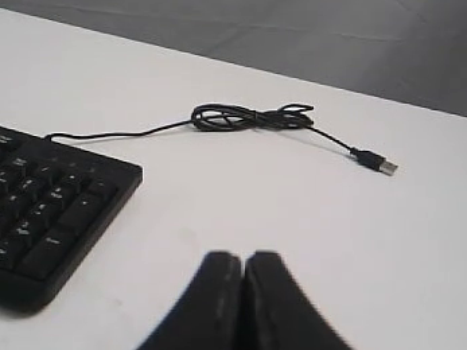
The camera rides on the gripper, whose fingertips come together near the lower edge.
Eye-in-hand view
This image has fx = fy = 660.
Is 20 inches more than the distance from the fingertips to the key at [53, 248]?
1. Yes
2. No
1
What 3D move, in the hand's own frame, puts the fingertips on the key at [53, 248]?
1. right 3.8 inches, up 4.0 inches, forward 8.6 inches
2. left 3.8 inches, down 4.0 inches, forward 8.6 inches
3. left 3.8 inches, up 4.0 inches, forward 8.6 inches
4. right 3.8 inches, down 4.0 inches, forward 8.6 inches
2
